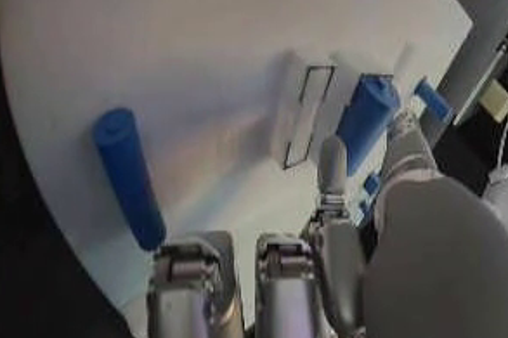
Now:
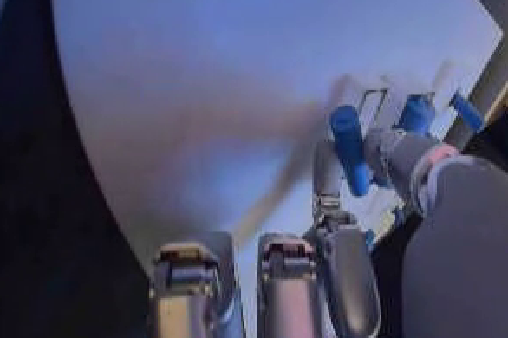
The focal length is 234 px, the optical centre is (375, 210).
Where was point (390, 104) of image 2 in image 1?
[339, 83]
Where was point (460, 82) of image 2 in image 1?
[426, 70]
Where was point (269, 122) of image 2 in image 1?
[203, 101]
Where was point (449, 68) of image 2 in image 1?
[413, 52]
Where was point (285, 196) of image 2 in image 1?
[229, 185]
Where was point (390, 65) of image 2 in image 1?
[342, 43]
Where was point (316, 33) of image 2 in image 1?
[250, 3]
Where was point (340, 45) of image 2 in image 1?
[280, 18]
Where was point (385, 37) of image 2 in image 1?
[334, 11]
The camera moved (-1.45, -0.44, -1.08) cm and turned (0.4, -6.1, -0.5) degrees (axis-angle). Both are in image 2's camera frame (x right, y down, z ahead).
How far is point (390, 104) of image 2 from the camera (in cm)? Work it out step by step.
In image 1: (339, 83)
Lens distortion: too large to triangulate
Depth by eye ≈ 13.3 cm
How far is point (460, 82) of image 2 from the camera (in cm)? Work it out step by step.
In image 1: (426, 70)
Lens distortion: too large to triangulate
Depth by eye ≈ 24.5 cm
